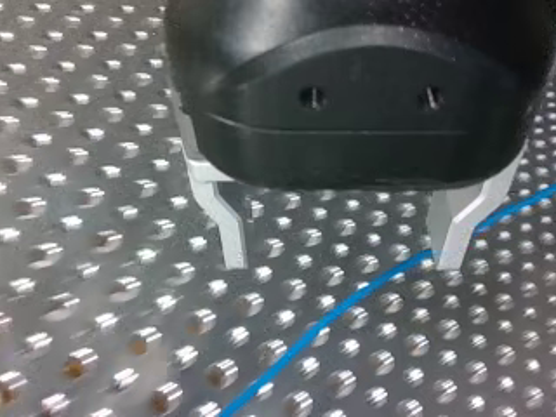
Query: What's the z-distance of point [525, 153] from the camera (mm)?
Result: approx. 328 mm
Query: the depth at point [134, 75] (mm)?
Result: approx. 247 mm
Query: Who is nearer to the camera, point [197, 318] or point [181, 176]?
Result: point [197, 318]
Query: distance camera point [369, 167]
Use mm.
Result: approx. 96 mm
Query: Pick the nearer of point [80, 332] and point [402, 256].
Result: point [80, 332]
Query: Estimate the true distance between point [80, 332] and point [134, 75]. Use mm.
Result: approx. 127 mm
